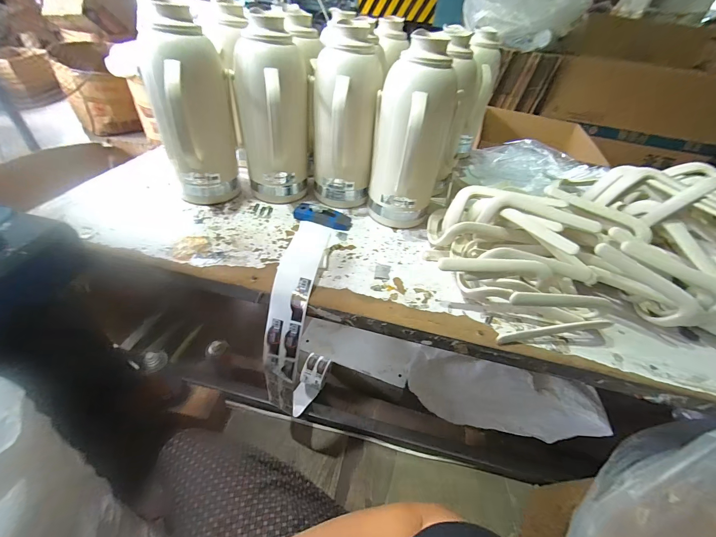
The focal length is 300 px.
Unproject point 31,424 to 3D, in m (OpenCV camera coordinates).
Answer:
(-0.441, 0.210, 0.409)

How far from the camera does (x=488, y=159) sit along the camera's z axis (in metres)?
1.093

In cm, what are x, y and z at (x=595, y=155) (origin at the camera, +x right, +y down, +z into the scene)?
(92.9, -43.9, 118.3)

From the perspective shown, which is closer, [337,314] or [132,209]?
[337,314]

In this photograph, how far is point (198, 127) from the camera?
2.085 feet

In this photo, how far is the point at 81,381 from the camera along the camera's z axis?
896 millimetres

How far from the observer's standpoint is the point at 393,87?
24.04 inches

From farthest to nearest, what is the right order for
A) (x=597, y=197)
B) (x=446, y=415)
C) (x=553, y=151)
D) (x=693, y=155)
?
(x=693, y=155), (x=553, y=151), (x=446, y=415), (x=597, y=197)

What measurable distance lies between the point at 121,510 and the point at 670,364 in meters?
0.985

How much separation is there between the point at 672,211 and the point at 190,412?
1.148m

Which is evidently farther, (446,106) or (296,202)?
(296,202)

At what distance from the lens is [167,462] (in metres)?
0.444

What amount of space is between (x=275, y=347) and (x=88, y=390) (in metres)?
0.757

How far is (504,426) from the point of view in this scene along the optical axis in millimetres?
773

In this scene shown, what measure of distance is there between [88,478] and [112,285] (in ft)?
1.995

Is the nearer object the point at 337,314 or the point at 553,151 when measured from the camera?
the point at 337,314

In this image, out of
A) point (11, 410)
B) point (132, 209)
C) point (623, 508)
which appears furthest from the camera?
point (132, 209)

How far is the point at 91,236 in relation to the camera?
0.601 m

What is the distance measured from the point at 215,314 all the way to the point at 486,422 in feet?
3.401

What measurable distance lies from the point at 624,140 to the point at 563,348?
7.252 ft

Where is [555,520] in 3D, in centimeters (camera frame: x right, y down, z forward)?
(43.1, 54.9, 66.1)

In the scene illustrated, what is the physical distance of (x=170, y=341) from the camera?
111.2 cm

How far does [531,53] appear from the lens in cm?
171.1
